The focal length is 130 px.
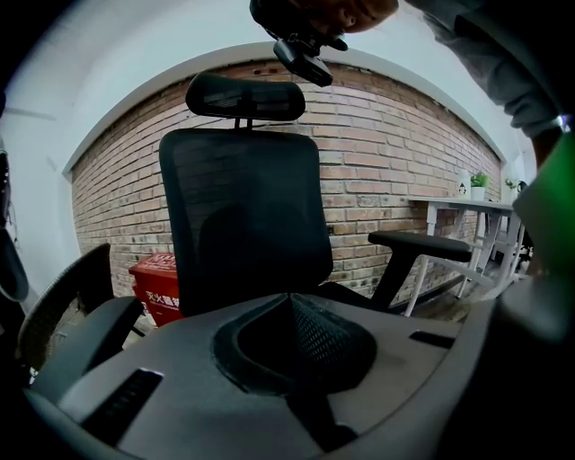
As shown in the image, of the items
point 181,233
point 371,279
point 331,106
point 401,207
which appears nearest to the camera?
point 181,233

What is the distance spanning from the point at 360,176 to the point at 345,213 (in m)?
0.172

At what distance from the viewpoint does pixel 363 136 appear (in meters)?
0.474

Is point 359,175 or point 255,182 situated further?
point 359,175

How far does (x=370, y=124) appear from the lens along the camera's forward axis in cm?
45.7

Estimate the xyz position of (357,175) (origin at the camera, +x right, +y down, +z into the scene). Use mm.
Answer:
(290, -218, 514)

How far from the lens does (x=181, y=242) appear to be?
29.7cm

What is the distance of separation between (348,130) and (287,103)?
0.287 metres

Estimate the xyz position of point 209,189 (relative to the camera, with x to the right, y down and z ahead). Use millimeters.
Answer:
(-205, -100, 319)

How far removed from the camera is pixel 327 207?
550 millimetres

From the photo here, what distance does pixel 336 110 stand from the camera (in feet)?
1.492

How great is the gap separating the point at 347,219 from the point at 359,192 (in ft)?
0.420

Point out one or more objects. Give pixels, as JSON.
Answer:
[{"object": "mesh backrest", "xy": [243, 224]}, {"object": "red box", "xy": [156, 277]}]

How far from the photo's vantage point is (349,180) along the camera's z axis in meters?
0.523

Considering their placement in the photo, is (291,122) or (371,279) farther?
(371,279)

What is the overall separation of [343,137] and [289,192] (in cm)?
36.7

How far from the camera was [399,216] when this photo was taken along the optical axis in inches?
21.20

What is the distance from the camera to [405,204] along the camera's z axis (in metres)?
0.524
